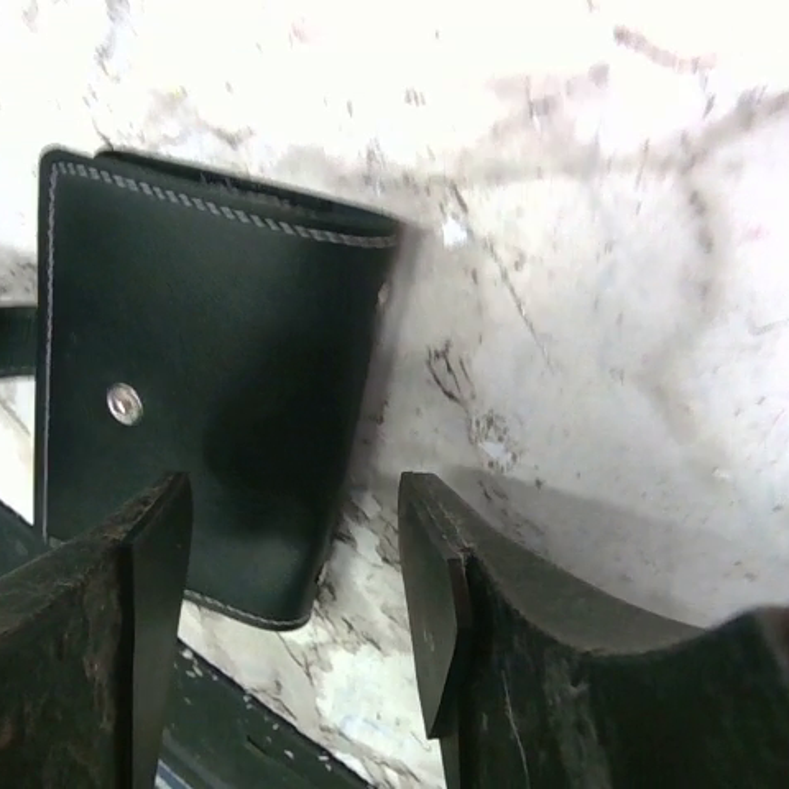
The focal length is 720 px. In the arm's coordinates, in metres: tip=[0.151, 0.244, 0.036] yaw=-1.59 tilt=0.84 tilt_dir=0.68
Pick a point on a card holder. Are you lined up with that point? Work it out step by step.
Card holder: at (214, 272)
Where the gripper would land, going straight down: (325, 472)
Gap right in the image ≈ -0.018 m
Gap up in the image ≈ 0.044 m
Image right, in the arm's axes = (cos(yaw), sin(yaw)) = (cos(-1.59), sin(-1.59)) = (-0.019, -1.000)
Image up, in the arm's axes = (-sin(yaw), cos(yaw)) = (1.000, -0.019)
Move = gap right × image right + gap up × image up = -0.018 × (-0.019, -1.000) + 0.044 × (1.000, -0.019) = (0.044, 0.017) m
New position = tip + move = (0.151, 0.244) + (0.044, 0.017) = (0.195, 0.261) m
Distance to move = √(0.044² + 0.017²) = 0.047 m
Lined up (within 0.02 m)? 0.047 ≥ 0.02, so no
